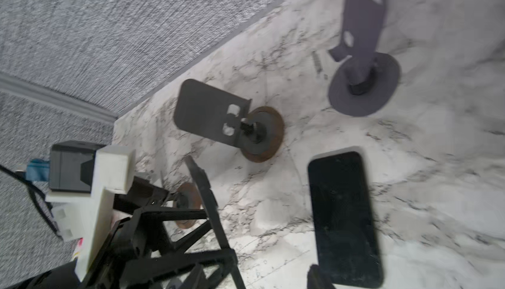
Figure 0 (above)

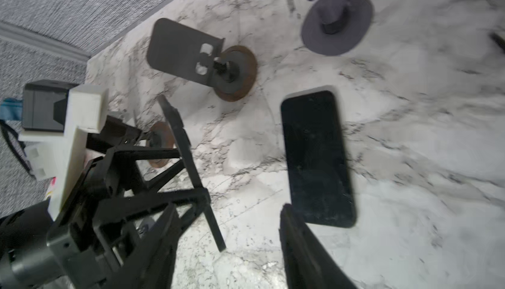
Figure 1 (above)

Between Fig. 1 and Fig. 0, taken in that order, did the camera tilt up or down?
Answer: Up.
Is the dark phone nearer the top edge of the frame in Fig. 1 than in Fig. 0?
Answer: Yes.
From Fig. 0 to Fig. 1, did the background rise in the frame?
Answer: Yes.
